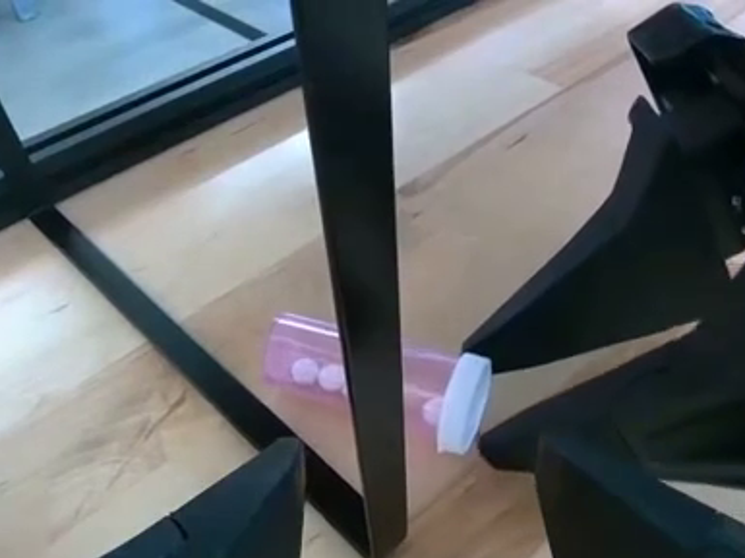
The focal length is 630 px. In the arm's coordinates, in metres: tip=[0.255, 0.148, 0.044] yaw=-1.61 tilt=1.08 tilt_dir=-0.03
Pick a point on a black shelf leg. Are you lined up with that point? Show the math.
Black shelf leg: pixel (355, 272)
Where the gripper would land if lowered straight down: (418, 489)
Gap right in the picture ≈ -0.010 m
Gap up in the picture ≈ -0.004 m
Picture right, in the arm's axes = (cos(yaw), sin(yaw)) = (cos(-1.61), sin(-1.61)) = (-0.039, -0.999)
Picture up, in the arm's axes = (-sin(yaw), cos(yaw)) = (0.999, -0.039)
Move = gap right * picture right + gap up * picture up = -0.010 * (-0.039, -0.999) + (-0.004) * (0.999, -0.039) = (-0.004, 0.010) m
New position = tip + move = (0.255, 0.148) + (-0.004, 0.010) = (0.251, 0.158) m
Length of the move = sqrt((-0.004)^2 + 0.010^2) = 0.011 m
Lined up (within 0.02 m)? 0.011 < 0.02, so yes
